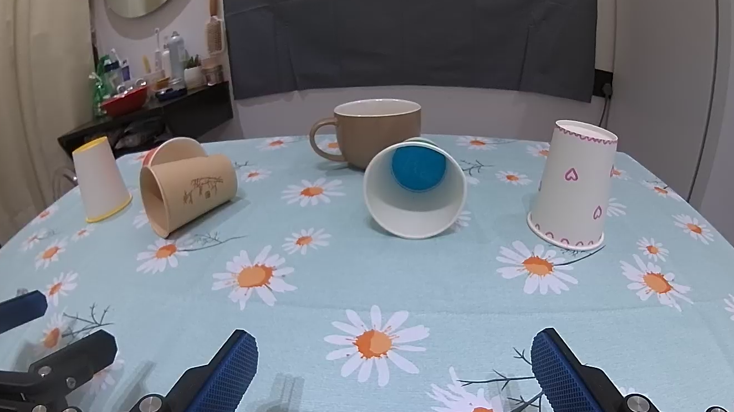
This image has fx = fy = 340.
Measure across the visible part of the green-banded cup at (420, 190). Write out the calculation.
Physical span ≈ 7.6 cm
Edges: (363, 190), (467, 190)
Apparent span = 467 - 363 = 104 px
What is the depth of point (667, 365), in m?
0.142
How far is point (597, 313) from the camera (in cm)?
18.6
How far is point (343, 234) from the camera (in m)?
0.269
